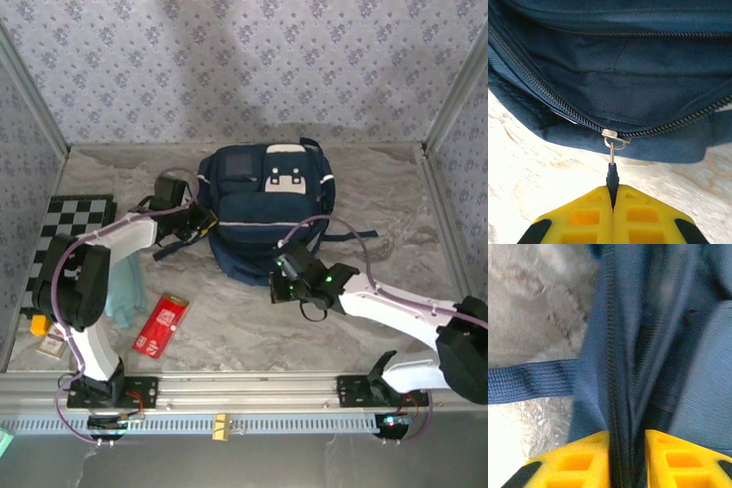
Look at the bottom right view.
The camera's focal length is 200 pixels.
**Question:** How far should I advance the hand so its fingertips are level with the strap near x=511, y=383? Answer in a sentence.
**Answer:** Along the tool axis, the strap near x=511, y=383 sits beyond the tool tip by 1.2 inches.

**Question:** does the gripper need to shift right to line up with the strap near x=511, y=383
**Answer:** Nope

